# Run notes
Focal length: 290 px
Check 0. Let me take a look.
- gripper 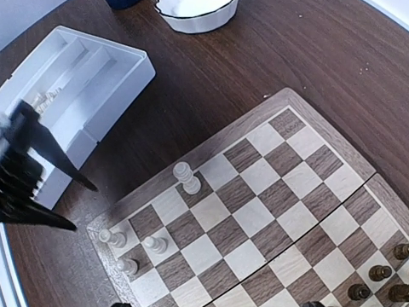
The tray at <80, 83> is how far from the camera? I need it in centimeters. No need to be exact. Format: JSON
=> {"result_cm": 42}
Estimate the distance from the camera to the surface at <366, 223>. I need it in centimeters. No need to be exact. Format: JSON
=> {"result_cm": 24}
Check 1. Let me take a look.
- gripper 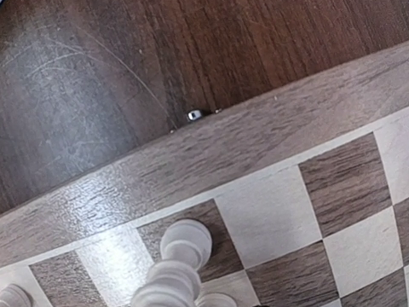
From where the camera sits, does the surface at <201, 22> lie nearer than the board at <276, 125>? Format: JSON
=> {"result": false}
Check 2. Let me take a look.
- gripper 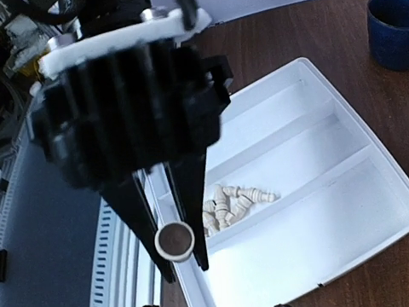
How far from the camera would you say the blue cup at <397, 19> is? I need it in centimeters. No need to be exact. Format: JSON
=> {"result_cm": 34}
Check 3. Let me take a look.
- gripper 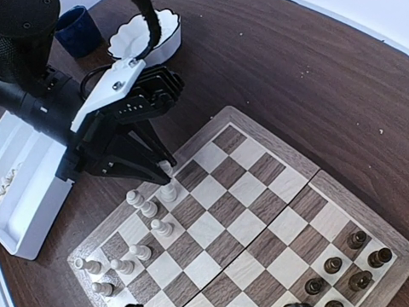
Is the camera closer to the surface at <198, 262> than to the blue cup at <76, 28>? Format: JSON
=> {"result": true}
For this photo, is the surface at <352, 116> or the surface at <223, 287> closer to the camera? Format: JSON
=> {"result": "surface at <223, 287>"}
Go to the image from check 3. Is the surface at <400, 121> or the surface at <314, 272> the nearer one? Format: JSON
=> {"result": "surface at <314, 272>"}
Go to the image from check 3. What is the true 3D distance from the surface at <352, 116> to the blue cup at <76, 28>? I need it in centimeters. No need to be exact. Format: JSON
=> {"result_cm": 52}
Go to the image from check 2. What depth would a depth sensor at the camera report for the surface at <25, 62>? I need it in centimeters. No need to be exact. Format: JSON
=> {"result_cm": 78}
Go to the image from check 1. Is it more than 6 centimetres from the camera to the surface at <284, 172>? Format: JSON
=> {"result": true}
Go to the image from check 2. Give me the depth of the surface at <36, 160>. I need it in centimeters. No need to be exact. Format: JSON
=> {"result_cm": 61}
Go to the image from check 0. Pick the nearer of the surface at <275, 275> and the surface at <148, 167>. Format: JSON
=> {"result": "surface at <275, 275>"}
